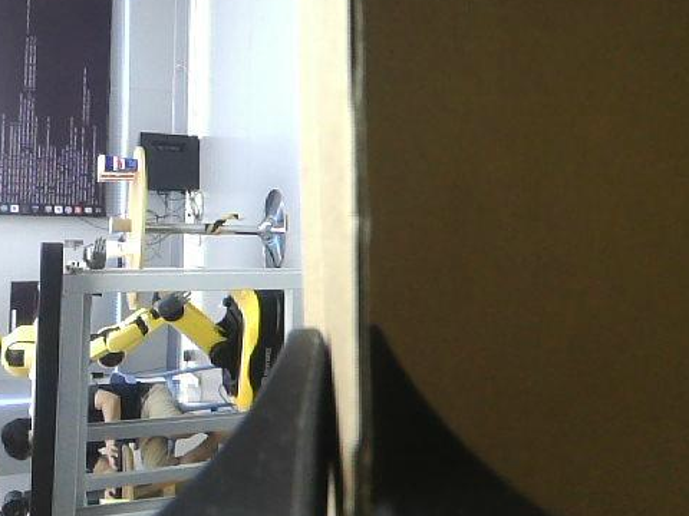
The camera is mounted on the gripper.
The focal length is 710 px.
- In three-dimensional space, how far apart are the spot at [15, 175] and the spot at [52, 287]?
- 4.71 m
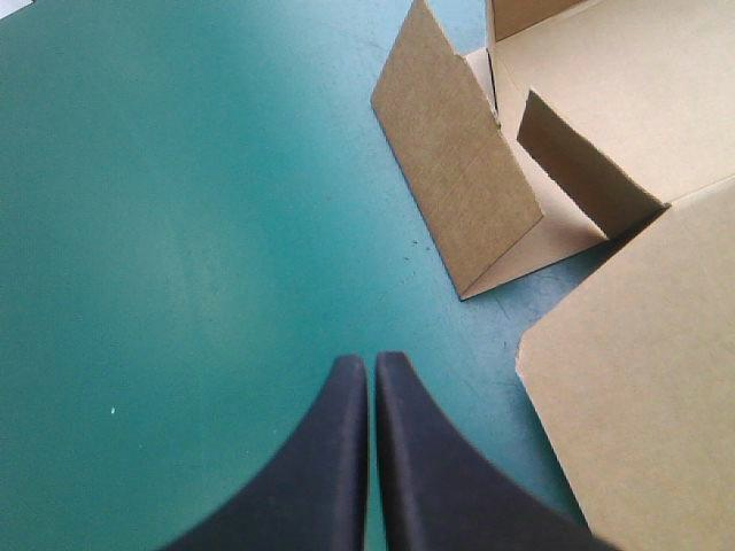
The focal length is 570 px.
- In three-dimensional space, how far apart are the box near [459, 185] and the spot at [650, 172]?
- 0.13 m
